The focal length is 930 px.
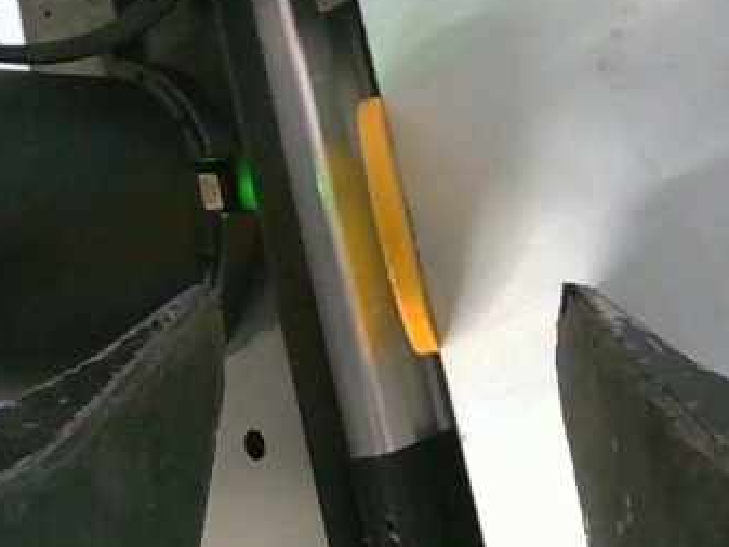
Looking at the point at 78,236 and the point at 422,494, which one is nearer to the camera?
the point at 78,236

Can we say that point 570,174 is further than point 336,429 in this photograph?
No

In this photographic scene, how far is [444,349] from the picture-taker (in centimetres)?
16.9

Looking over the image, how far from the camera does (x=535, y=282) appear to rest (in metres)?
0.15

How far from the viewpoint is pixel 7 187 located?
0.15 m

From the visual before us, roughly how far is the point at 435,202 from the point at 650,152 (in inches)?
1.62

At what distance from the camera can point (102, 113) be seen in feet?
0.55

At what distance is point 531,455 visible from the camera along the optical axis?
6.28 inches

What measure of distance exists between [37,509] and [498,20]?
0.11 metres

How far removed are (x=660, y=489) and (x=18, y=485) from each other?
0.183 ft

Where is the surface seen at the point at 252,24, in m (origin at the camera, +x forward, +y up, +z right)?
(0.182, 0.049, -0.022)

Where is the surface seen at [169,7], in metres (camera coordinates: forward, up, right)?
(0.181, 0.053, -0.038)

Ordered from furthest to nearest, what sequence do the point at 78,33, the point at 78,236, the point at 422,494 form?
the point at 78,33, the point at 422,494, the point at 78,236

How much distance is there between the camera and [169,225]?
0.558ft

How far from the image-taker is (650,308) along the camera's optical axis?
14.3cm

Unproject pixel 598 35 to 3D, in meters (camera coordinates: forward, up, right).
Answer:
(0.143, 0.038, 0.037)

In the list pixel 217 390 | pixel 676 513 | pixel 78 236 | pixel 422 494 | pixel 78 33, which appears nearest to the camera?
pixel 676 513

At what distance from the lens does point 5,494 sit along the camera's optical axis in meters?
0.07

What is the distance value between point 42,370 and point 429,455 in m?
0.07

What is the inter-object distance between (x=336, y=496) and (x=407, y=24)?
89mm

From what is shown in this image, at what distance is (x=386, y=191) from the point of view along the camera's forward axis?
0.555 ft

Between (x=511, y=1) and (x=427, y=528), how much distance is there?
0.10m
